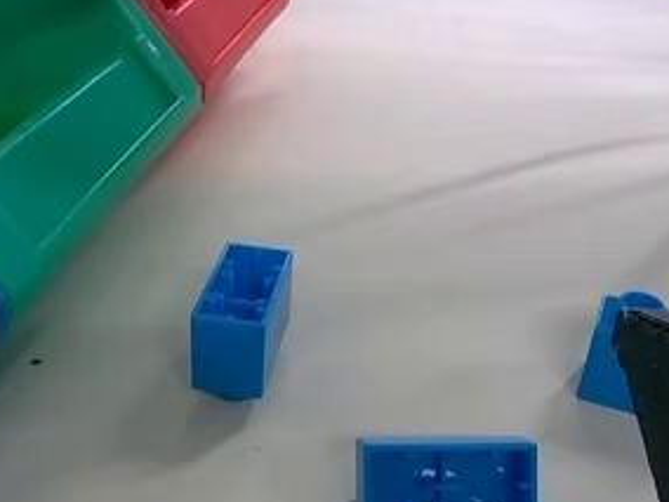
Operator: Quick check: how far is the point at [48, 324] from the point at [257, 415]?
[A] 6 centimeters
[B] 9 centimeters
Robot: A
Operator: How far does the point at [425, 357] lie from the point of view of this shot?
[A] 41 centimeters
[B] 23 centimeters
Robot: B
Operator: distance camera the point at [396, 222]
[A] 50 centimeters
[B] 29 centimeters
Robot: B
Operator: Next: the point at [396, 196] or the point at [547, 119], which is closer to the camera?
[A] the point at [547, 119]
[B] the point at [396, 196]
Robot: B
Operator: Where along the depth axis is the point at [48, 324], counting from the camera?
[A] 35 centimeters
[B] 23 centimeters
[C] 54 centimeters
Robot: B
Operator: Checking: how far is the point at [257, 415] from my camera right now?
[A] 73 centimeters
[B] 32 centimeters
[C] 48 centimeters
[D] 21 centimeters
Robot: D
